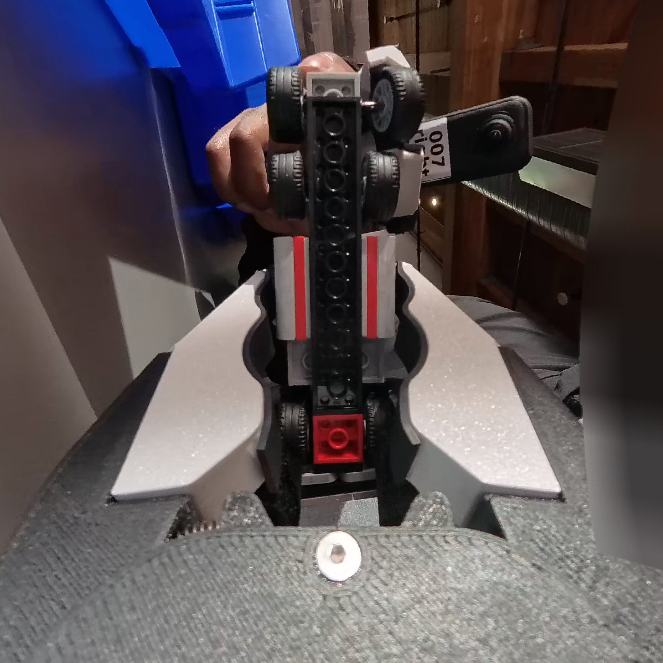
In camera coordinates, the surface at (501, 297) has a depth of 173.8 inches.
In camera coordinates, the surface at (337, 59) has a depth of 8.0 inches.
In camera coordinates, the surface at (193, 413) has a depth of 3.0 inches.
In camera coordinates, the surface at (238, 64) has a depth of 9.5 inches.
